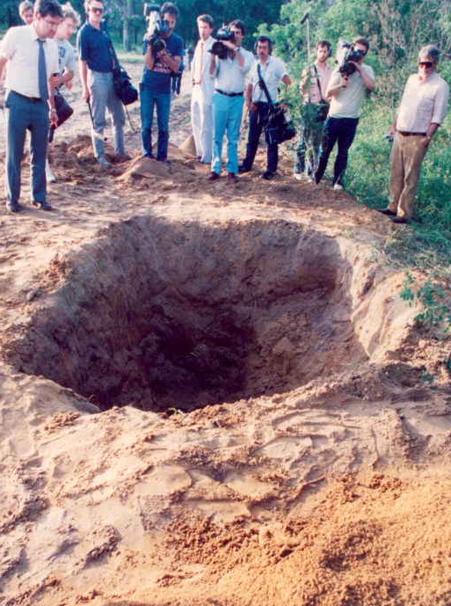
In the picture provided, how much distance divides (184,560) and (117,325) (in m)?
2.80

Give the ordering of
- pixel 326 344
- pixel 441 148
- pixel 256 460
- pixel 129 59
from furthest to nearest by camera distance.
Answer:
pixel 129 59 → pixel 441 148 → pixel 326 344 → pixel 256 460

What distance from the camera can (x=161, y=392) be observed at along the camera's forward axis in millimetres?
5295

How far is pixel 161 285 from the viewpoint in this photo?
5455 mm

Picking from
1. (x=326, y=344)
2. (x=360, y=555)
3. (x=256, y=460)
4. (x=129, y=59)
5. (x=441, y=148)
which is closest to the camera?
(x=360, y=555)

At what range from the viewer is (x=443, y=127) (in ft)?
26.5

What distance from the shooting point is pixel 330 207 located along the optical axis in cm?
601

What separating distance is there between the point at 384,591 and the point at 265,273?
12.0 ft

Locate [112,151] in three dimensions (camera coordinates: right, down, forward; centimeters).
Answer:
(-154, -207, 768)

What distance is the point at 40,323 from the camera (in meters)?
3.87

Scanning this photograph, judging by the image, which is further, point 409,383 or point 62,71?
point 62,71

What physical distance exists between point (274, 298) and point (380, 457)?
8.97 feet

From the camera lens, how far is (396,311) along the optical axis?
4224 millimetres

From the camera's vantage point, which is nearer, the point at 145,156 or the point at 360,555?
the point at 360,555

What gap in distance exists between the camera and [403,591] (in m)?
2.10

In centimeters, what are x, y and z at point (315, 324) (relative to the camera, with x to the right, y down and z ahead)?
(83, 20, 518)

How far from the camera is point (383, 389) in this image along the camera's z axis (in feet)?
11.2

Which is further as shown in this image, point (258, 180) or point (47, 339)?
point (258, 180)

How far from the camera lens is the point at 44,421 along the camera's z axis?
3.02 m

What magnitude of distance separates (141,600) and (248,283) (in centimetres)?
375

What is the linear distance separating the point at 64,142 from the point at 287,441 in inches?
241

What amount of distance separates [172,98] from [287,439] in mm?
13195

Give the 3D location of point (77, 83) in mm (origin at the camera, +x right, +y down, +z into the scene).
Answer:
(-4000, -5949, 15199)
